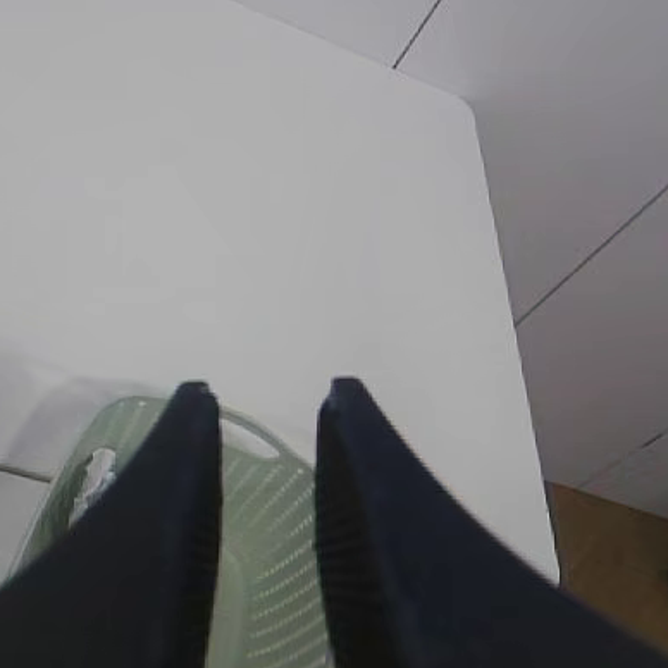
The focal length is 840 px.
how far left right up down to get on the pale green woven basket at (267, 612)
I need it in centimetres.
0.5 right, then 32.4 down
If we only count the gripper's forward direction, how far is the pale green woven basket from the fingertips? I need it in centimetres. Digits only.
24.7
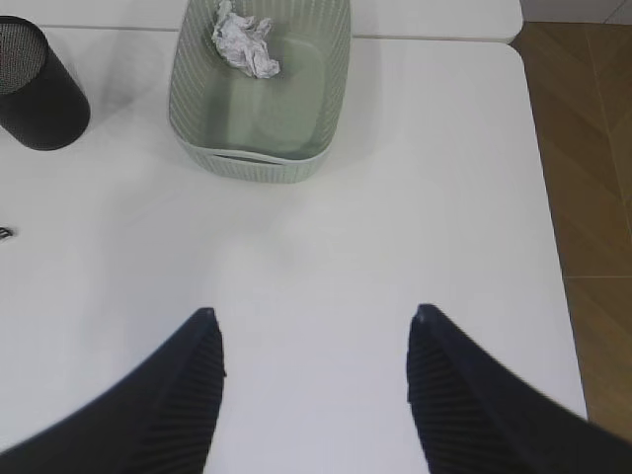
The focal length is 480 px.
how far left right up down to get on the paper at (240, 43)
I need it in centimetres.
6.5 left, then 3.0 up
If we only count the gripper's forward direction, how far is the basket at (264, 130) from the fingertips? I need it in centimetres. Digits only.
41.4
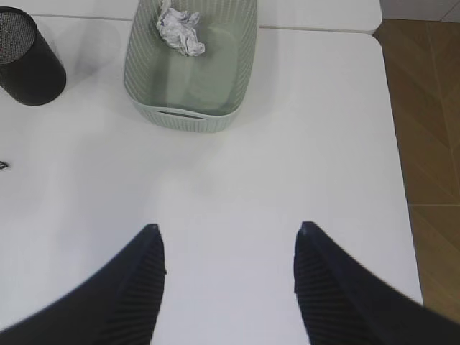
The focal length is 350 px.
If we only count the gripper's forward direction, how far is the basket at (182, 93) from the fingertips? I need it in centimetres. Digits only.
41.3
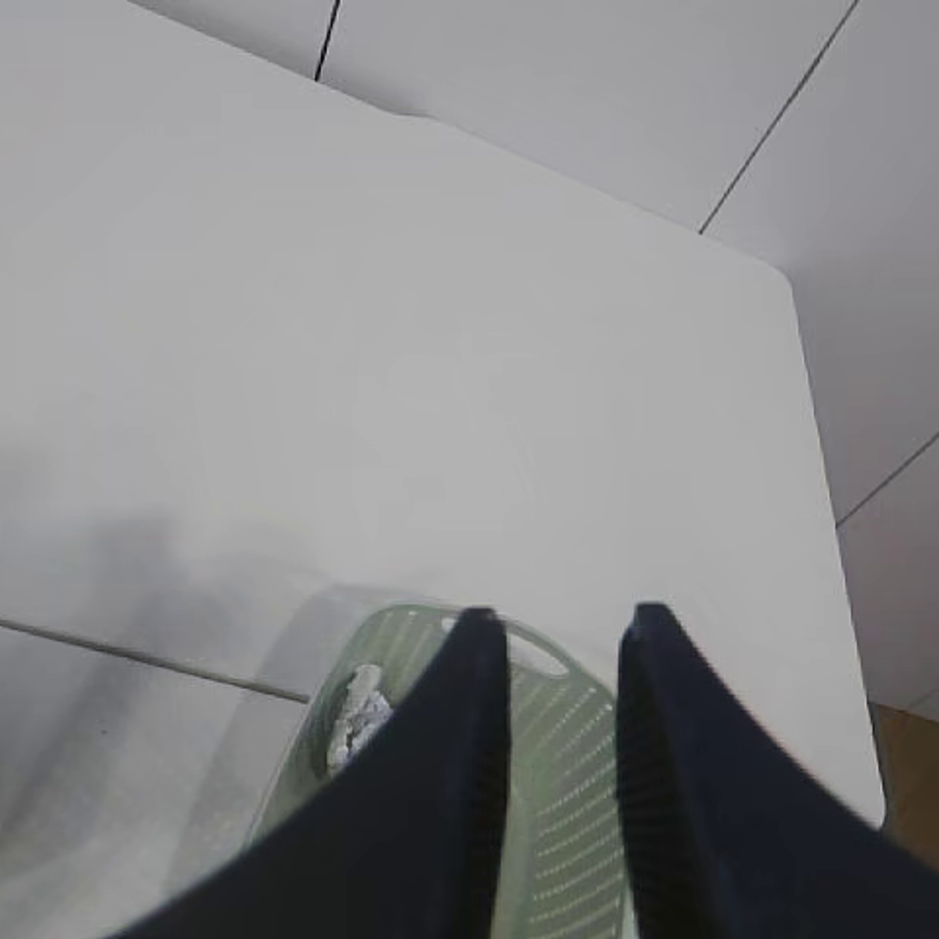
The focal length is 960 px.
If we only count the gripper's forward direction, how far is the pale green woven basket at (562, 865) from the fingertips? I need it in centimetres. Digits only.
24.0
